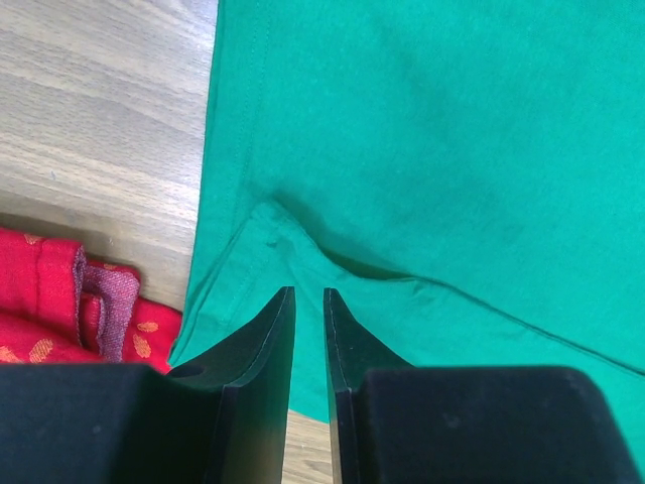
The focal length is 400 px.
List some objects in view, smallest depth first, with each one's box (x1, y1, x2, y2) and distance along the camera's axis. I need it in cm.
1. green cloth: [172, 0, 645, 469], 20.7 cm
2. red patterned cloth: [0, 228, 181, 373], 21.5 cm

